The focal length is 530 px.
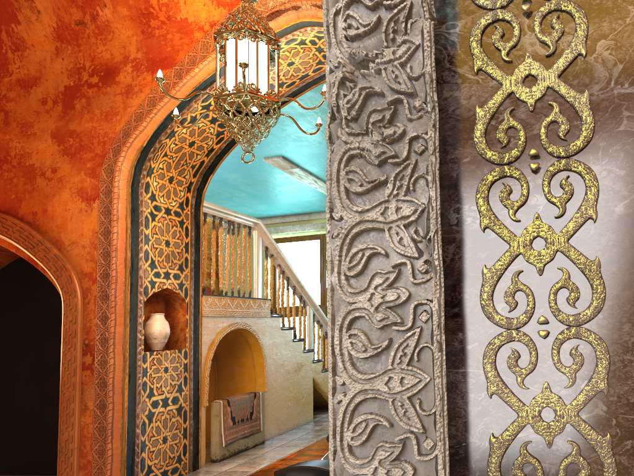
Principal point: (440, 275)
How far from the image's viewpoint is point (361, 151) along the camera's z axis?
1090 mm

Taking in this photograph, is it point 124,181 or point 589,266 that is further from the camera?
point 124,181

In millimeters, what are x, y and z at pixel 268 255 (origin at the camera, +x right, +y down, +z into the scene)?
(-2661, -314, 7968)

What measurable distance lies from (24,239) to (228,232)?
2.14 metres

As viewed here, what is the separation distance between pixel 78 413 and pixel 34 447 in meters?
1.75

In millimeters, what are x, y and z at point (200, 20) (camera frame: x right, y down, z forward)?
(-2383, -2445, 5061)

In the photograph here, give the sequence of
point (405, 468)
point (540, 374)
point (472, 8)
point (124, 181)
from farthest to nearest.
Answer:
point (124, 181), point (472, 8), point (540, 374), point (405, 468)

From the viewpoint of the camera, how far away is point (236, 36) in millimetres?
3709

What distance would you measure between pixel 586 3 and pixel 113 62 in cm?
576

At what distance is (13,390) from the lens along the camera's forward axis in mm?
6207

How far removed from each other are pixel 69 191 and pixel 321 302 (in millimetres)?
8004

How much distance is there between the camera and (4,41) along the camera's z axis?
545 cm

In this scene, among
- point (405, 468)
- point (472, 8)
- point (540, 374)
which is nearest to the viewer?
point (405, 468)

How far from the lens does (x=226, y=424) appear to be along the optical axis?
20.9 feet

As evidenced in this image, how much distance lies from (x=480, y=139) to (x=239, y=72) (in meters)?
3.20

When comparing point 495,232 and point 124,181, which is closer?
point 495,232

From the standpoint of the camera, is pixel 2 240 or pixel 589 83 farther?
pixel 2 240

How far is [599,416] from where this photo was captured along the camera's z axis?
1.03m

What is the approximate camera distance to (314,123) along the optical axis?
757 cm

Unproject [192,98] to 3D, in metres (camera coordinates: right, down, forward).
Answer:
(-2.53, -1.75, 5.24)

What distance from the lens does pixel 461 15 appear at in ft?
3.81

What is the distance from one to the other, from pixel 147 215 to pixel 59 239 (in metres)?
0.85

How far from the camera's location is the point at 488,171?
1.12m
